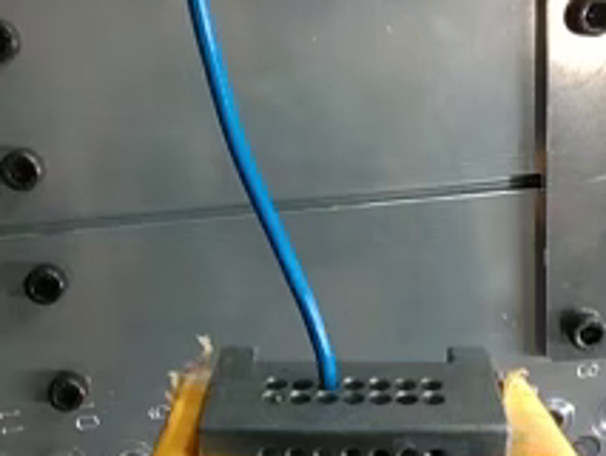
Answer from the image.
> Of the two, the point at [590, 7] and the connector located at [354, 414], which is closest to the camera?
the connector located at [354, 414]
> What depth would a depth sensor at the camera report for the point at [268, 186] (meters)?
0.220 m
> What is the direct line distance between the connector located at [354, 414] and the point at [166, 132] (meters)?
0.120 m
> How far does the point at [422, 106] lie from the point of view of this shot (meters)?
0.216 m
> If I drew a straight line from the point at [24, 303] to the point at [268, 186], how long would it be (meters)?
0.071 m
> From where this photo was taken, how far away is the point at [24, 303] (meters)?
0.227 m
